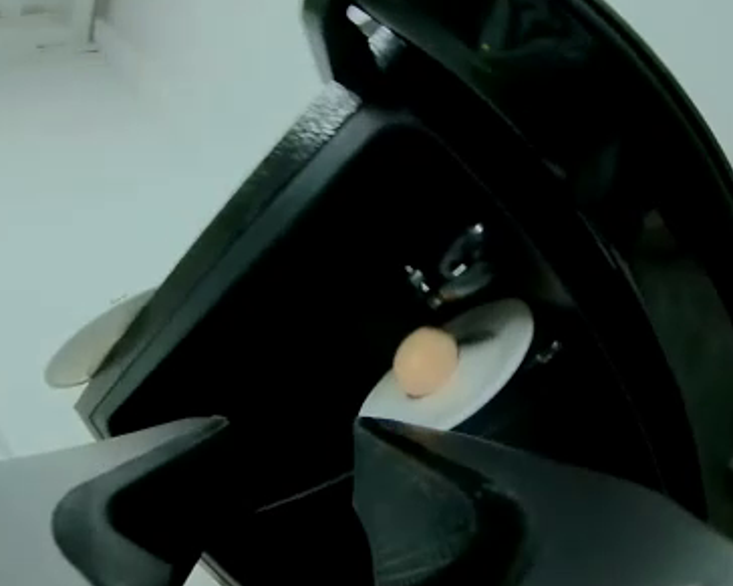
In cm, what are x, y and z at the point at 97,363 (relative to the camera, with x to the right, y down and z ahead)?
(-19.6, 5.8, 17.0)

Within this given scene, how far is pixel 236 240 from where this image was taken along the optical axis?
14.0 centimetres

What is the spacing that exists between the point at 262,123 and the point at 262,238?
873 mm

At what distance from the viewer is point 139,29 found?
0.729 metres

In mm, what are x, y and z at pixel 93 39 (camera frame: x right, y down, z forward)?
(-1192, -1191, 773)

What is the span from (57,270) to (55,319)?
12.6 cm

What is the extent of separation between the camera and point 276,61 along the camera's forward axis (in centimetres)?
70.8

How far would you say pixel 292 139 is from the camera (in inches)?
4.92

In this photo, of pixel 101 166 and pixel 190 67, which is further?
pixel 190 67

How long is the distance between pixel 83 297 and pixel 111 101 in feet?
2.747

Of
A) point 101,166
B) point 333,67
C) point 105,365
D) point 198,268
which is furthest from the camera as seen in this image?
point 101,166

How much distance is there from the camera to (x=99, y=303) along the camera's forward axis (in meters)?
0.528

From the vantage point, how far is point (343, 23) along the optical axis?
3.56 inches

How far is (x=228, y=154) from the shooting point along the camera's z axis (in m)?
0.886

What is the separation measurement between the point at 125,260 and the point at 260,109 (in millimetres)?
596

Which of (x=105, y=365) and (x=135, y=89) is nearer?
(x=105, y=365)

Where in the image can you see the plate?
(490,341)

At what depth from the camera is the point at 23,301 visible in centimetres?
40.3
